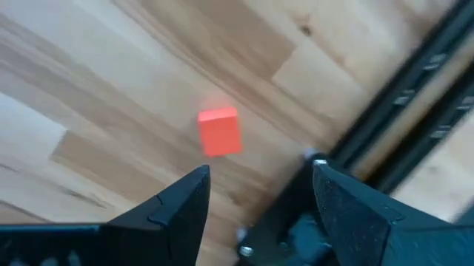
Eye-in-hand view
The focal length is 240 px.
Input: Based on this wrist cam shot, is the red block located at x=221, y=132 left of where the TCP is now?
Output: Yes
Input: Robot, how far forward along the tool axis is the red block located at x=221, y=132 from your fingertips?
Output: Looks like 7.4 centimetres.
